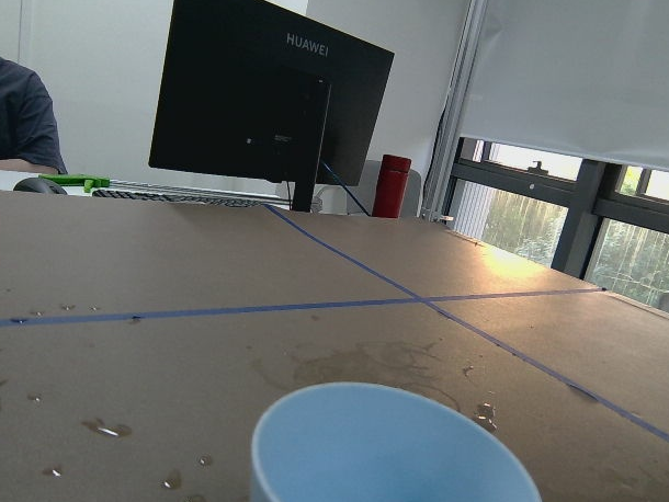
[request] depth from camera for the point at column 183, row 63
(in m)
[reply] 0.827 m
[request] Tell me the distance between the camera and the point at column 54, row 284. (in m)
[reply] 0.408 m
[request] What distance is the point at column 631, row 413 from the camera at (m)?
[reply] 0.387 m
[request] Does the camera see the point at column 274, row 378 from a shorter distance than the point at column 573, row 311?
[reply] yes
